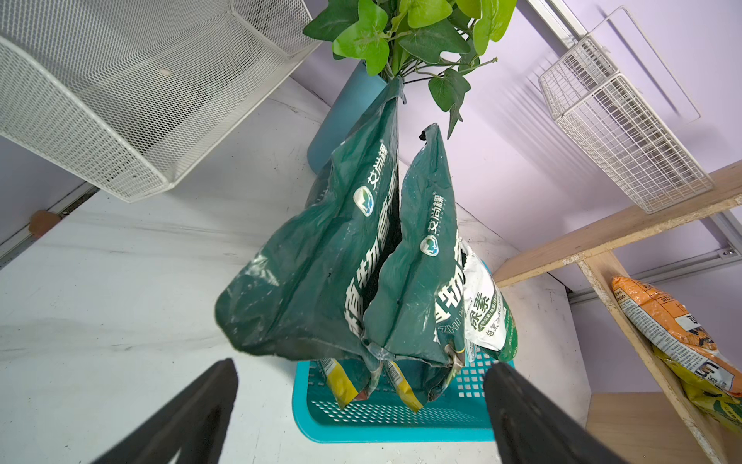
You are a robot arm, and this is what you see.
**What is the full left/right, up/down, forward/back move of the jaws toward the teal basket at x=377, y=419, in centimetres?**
1.3 centimeters to the right; 21.5 centimeters down; 10.3 centimeters forward

